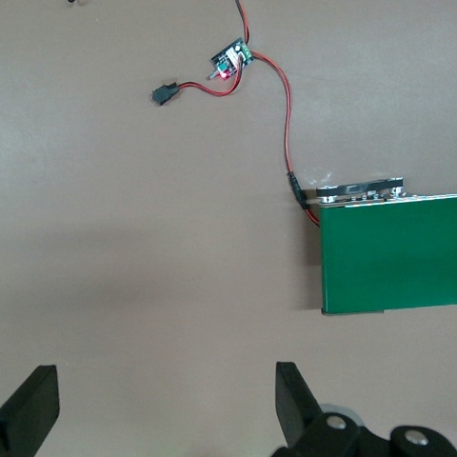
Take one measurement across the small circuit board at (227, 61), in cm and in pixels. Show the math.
True size ≈ 6.2 cm
Edges: (209, 75), (247, 48)
Apparent size = sqrt((247 - 209)^2 + (75 - 48)^2) = 47 px
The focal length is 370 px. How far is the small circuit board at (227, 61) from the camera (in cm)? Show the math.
Depth = focal length * true size / apparent size = 370 * 6.2 / 47 = 48.8 cm
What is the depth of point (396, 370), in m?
0.593
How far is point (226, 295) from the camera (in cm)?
58.7
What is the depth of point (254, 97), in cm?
52.5
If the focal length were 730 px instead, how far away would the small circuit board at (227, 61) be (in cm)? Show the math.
Depth = focal length * true size / apparent size = 730 * 6.2 / 47 = 96.3 cm
